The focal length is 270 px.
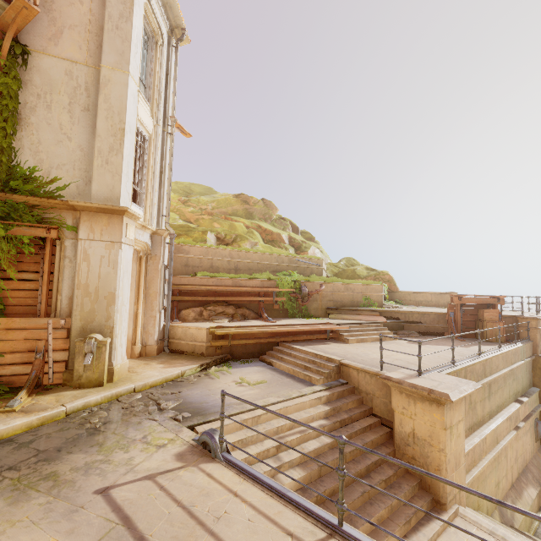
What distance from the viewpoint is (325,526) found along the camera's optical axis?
10.1ft

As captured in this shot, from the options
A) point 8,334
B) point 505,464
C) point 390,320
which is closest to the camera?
point 8,334

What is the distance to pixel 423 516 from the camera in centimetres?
542

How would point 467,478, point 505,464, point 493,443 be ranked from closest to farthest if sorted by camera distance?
point 467,478
point 493,443
point 505,464

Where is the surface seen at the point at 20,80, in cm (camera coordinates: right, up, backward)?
(-625, 475, -677)

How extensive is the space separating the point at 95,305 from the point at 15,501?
428 centimetres

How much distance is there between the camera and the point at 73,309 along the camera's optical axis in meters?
6.71

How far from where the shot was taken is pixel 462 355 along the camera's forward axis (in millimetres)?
9711

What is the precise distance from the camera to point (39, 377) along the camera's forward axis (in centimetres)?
637

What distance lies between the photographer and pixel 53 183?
691cm

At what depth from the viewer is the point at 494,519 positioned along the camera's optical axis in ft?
26.8

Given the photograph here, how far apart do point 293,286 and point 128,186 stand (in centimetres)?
892

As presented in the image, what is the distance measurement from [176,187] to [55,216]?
80.4 ft

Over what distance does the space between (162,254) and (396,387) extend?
855 centimetres

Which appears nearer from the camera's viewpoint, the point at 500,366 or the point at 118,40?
the point at 118,40

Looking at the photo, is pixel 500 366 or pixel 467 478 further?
pixel 500 366

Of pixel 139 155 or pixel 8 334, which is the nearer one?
pixel 8 334

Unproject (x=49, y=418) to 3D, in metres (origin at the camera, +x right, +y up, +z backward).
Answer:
(-4.21, -2.83, -5.16)

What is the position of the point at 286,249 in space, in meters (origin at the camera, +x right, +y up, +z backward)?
(1.38, 1.83, -23.88)

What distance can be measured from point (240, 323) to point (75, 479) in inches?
308

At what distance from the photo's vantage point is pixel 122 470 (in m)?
3.92

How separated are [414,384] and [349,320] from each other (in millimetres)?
7693

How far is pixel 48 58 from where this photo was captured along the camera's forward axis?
703cm
